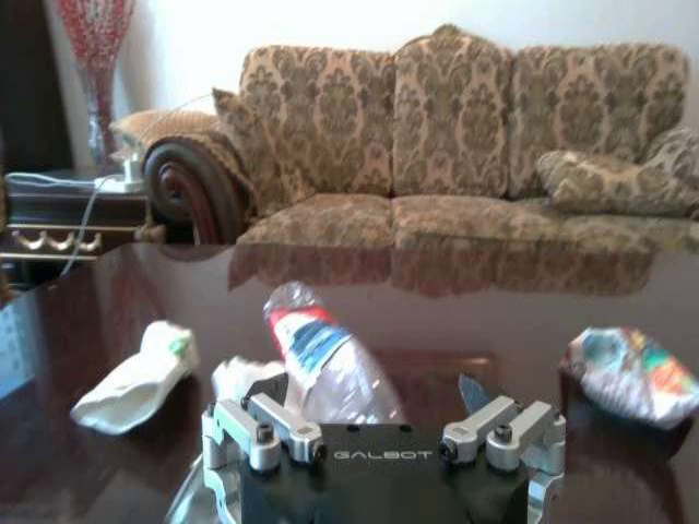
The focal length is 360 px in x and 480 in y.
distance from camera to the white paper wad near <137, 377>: 12 inches
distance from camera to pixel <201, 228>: 45 inches
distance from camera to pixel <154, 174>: 44 inches
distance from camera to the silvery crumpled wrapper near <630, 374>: 12 inches
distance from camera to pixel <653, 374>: 12 inches
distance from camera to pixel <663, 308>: 20 inches
